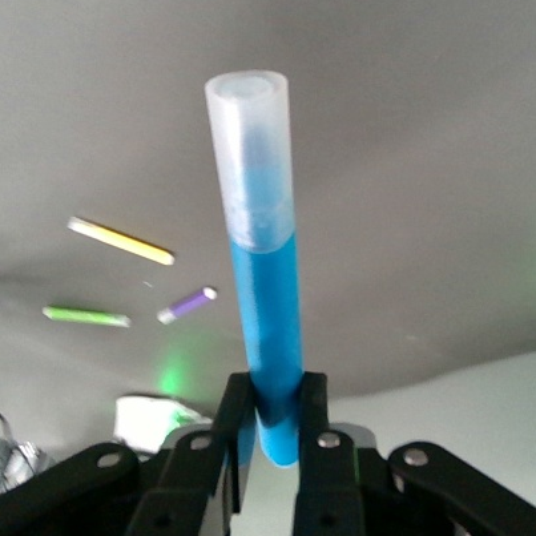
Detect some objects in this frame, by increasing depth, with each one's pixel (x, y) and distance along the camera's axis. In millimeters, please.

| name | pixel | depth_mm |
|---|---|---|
| yellow marker | [104, 234] | 663 |
| purple marker | [206, 294] | 769 |
| green marker | [56, 313] | 847 |

